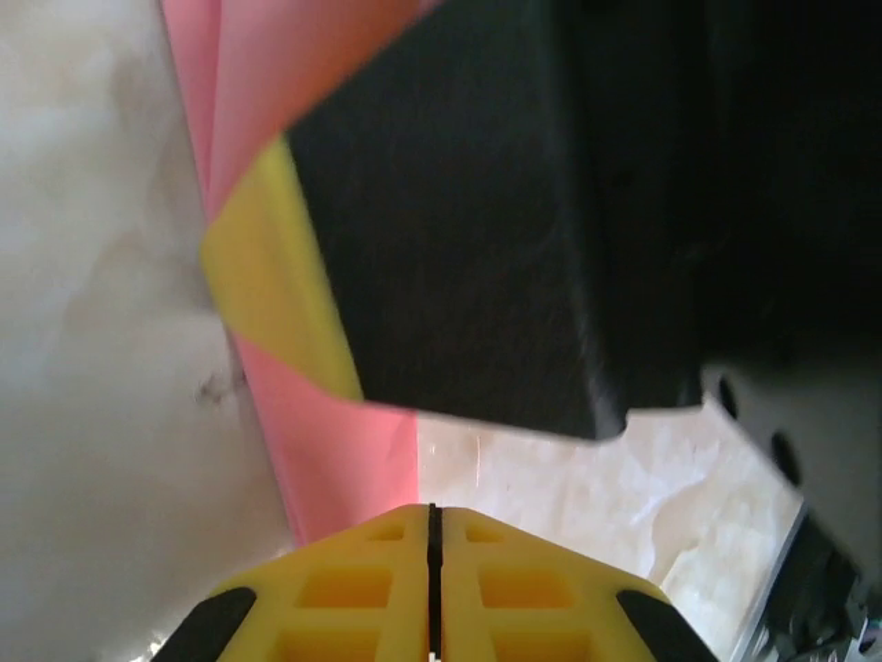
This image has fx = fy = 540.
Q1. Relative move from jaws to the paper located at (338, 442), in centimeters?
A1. Left 2 cm, up 1 cm, forward 2 cm

